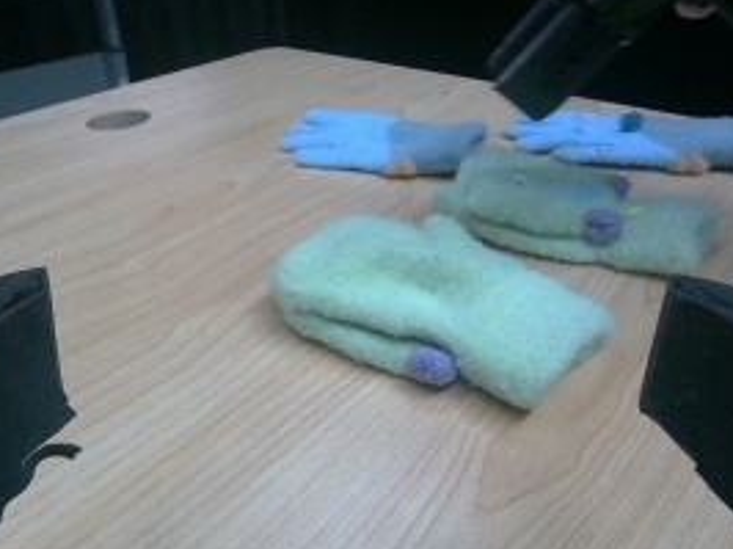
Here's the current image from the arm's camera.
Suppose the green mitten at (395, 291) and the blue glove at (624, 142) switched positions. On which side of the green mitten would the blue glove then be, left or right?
left
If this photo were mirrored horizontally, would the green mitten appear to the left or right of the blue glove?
right
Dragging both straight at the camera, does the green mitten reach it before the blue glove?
yes
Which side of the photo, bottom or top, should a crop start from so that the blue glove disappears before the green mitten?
top
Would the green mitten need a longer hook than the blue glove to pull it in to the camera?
no
